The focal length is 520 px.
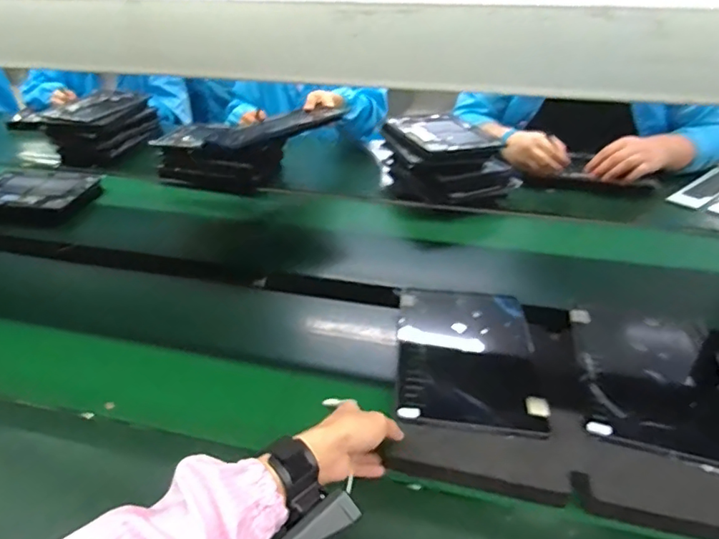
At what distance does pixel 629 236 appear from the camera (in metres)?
1.046

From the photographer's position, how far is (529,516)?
20.68 inches

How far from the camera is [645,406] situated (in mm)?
623

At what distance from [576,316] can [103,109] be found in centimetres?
118.1

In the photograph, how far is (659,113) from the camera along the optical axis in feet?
4.120

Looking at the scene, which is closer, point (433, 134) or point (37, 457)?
point (37, 457)

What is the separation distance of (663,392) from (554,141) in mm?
620

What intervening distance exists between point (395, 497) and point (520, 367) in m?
0.226

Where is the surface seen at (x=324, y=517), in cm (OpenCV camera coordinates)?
(-2.9, 20.2, 42.2)

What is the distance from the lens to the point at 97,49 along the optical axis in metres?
0.339

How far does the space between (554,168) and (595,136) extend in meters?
0.272

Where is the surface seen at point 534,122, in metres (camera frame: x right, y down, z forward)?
(0.439, -0.374, 1.367)

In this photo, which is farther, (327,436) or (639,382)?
(639,382)

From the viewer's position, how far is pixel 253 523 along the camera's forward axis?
391mm

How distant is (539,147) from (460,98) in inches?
13.80

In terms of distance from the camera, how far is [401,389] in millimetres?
614

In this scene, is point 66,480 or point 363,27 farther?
point 66,480

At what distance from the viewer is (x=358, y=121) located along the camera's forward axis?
1.243 meters

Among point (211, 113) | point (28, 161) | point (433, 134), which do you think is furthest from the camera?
point (211, 113)

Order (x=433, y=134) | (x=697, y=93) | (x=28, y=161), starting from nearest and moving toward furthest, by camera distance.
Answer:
(x=697, y=93) → (x=433, y=134) → (x=28, y=161)

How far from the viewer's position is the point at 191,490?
0.379m

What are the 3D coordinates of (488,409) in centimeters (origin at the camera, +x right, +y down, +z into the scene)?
(14.3, 15.8, 60.1)

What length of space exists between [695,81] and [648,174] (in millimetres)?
893
